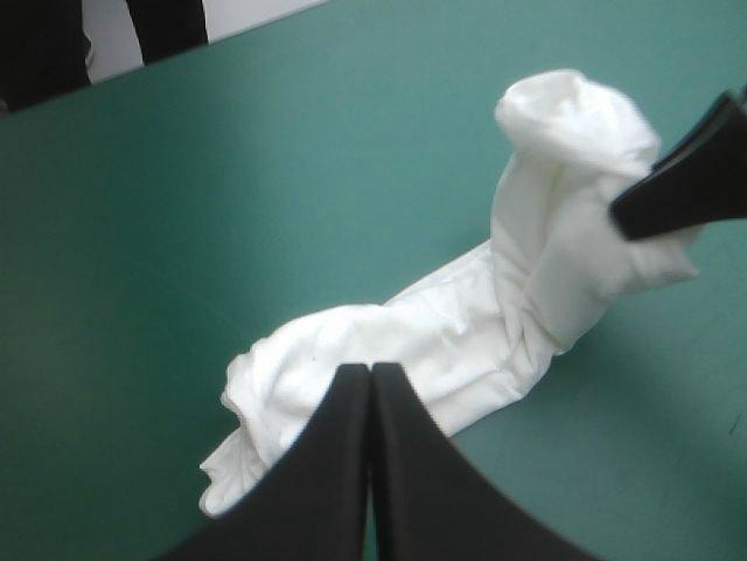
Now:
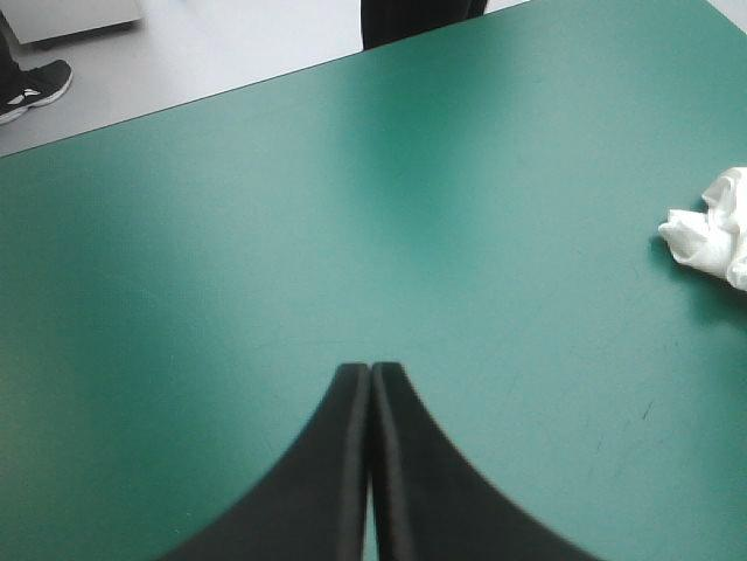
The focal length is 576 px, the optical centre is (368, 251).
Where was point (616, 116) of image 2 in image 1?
[714, 53]
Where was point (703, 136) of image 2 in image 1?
out of view
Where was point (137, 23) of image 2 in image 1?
out of view
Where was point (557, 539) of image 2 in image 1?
on the gripper
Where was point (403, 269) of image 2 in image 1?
[452, 248]
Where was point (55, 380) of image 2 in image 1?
[69, 375]
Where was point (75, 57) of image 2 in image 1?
out of view
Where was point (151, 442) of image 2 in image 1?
[172, 447]
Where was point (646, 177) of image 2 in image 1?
out of view
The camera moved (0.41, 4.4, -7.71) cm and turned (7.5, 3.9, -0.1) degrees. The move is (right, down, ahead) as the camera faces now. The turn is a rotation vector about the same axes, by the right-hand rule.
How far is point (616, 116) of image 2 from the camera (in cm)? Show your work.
Same point in image 1: (714, 53)
Lens distortion: small
With the camera's turn undone = (714, 53) rotated by (-7.5, -3.9, 0.1) degrees = (652, 140)
Parallax in x = 652 - 616 = 36 px
Pixels from centre = 652 - 368 = 284 px
Depth = (focal length * move right - pixels from centre * move ahead) / parallax = (576 * 0.41 - 284 * (-7.71)) / 36 = (236.16 - (-2189.64)) / 36 = 2425.8 / 36 = 67.4 cm
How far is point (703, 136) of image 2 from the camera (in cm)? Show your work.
Same point in image 1: out of view, so can't triangulate
Depth ≈ 66.6 cm
